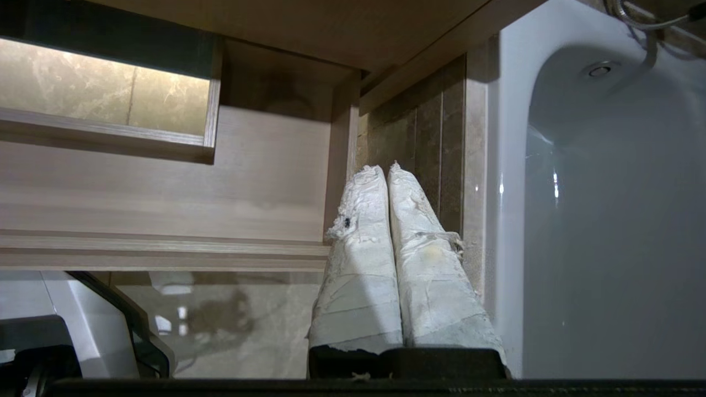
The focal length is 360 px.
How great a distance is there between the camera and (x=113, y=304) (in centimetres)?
67.1

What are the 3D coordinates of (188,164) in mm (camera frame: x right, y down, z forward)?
(-287, -60, 613)

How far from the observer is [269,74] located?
2.195 ft

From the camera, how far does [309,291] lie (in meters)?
0.927

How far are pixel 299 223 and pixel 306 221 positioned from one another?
0.57 inches

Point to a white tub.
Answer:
(606, 220)

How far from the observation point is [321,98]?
721 millimetres

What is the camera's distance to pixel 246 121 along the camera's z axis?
0.660 meters

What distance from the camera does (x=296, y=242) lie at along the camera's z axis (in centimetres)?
66.7

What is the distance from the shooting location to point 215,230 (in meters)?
0.623

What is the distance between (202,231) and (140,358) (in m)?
0.304

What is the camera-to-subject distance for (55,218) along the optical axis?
53.1 cm

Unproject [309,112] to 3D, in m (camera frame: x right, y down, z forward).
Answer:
(-0.090, -0.172, 0.712)
